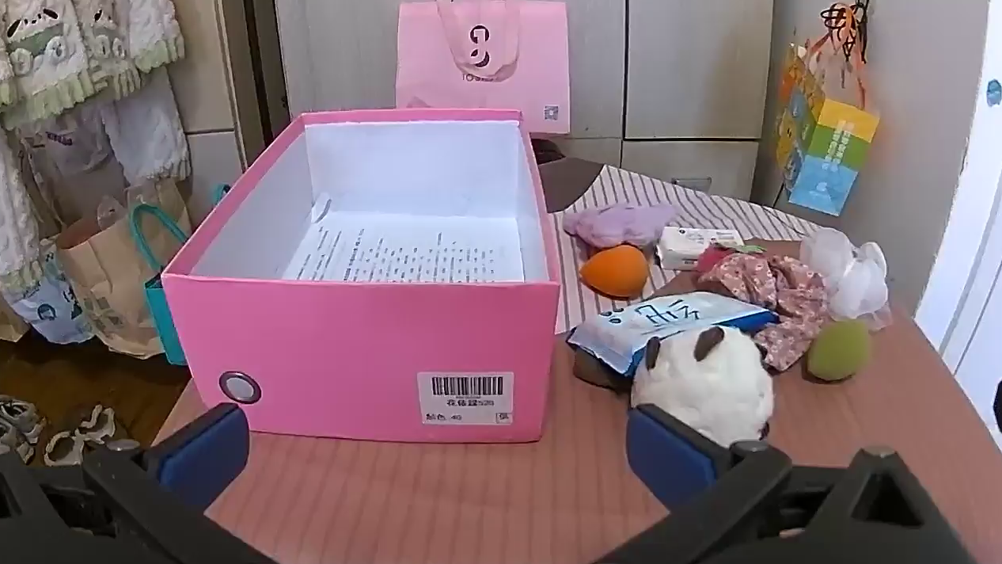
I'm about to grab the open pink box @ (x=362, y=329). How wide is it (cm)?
I'd say 20.3 centimeters.

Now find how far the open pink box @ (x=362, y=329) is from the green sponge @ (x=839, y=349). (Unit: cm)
Roughly 31.9 centimeters in a straight line.

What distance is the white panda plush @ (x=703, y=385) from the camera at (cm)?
The camera is 27.9 centimeters from the white panda plush @ (x=703, y=385).

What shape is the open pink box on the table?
Rectangular

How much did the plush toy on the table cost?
I can't tell the plush toy's price from the photo.

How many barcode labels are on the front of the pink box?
One

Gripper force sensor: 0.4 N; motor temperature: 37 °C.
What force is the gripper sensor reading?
The gripper force sensor reads 0.4 N.

